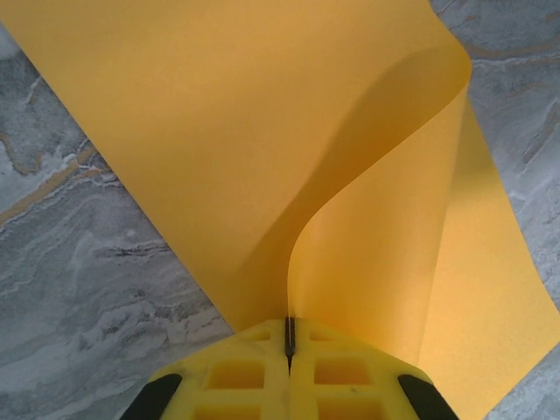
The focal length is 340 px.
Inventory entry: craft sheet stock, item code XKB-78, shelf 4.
how far between the point at (173, 15) and the point at (128, 150)
Give it in cm.
Answer: 3.2 cm
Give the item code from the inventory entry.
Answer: XKB-78
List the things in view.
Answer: A yellow-orange sheet, a yellow gripper with dark parts, and a gray marbled surface are in view.
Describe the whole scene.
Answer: A yellow-orange sheet lies on a gray, marbled surface with pale and tan veins. A yellow gripper at the bottom of the view pinches part of the sheet, which curls over itself on the right.
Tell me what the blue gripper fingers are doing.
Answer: The gripper fingers are yellow, not blue, and they are pinching the sheet.
please estimate depth for the point at (181, 356)
Give it in cm.
Answer: 8.8 cm
